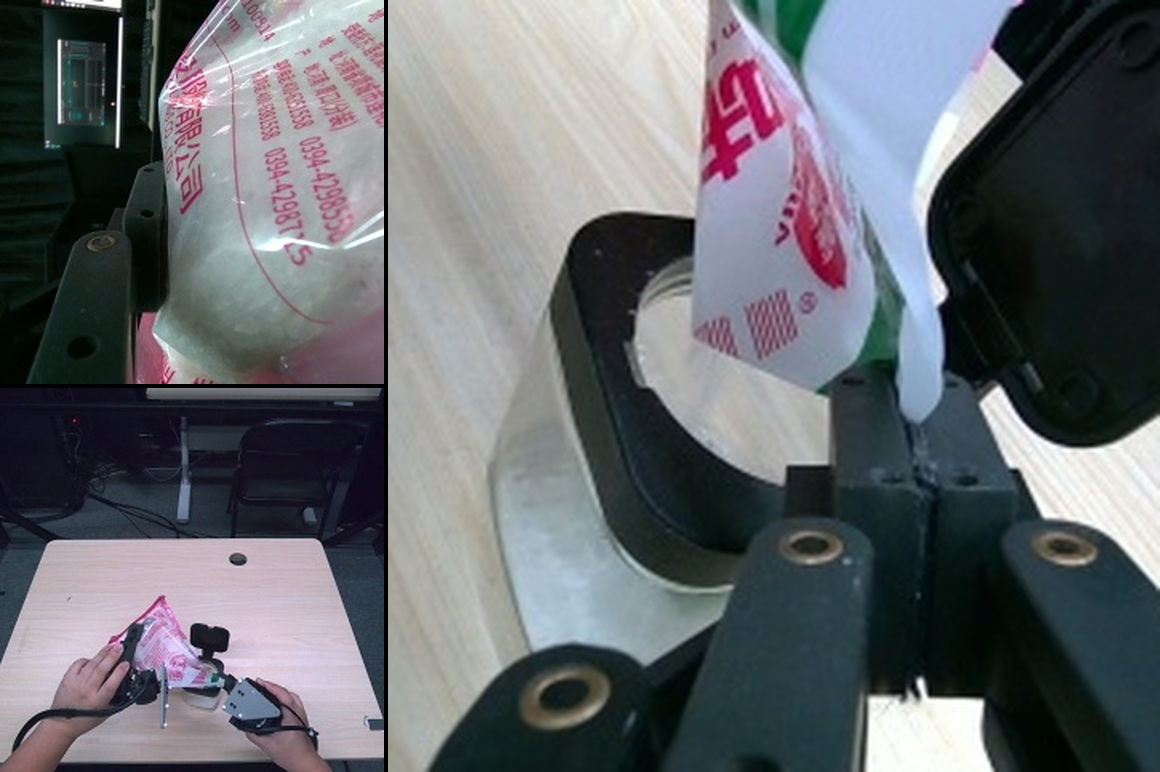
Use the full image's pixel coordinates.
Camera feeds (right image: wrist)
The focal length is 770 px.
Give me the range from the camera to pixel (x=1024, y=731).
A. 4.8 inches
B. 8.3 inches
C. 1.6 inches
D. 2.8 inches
D.
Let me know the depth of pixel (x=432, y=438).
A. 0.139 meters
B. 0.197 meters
B.
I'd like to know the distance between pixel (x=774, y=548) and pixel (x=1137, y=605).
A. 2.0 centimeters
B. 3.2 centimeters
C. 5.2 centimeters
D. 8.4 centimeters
B.
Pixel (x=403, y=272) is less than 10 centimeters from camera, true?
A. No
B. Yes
A.
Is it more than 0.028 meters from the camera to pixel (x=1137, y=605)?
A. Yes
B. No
A.
